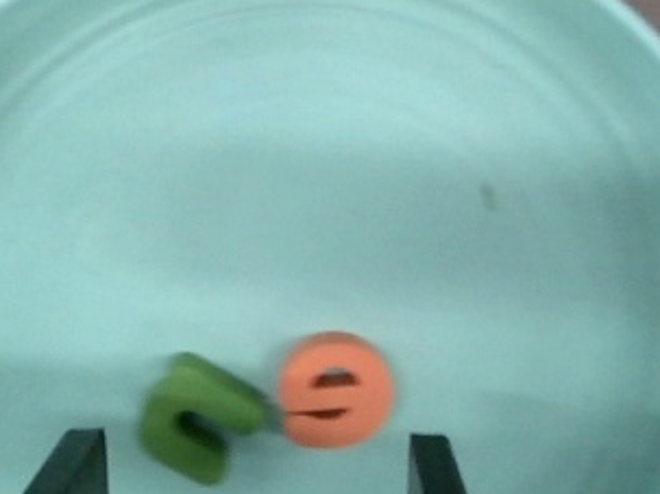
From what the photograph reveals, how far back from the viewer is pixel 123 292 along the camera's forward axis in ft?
0.613

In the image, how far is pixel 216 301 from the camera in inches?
7.49

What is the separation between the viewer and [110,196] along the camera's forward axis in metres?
0.180

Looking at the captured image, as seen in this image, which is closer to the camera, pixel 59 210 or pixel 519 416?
pixel 59 210

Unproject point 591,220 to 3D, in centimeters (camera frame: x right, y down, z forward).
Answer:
(5.9, -0.6, 19.1)

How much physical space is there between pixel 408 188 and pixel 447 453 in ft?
0.206

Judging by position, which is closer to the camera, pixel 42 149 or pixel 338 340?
pixel 42 149

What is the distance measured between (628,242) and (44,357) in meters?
0.133

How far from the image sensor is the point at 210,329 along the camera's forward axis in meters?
0.192

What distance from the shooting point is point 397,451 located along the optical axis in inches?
8.08

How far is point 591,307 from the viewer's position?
7.80 inches

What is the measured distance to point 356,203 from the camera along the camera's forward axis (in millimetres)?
188

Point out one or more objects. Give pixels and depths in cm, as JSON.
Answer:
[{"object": "green plate", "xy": [269, 81], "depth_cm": 17.7}]

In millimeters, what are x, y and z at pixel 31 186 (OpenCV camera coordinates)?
(-63, -13, 175)

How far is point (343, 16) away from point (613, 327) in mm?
95

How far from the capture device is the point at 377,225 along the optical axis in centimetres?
19.0
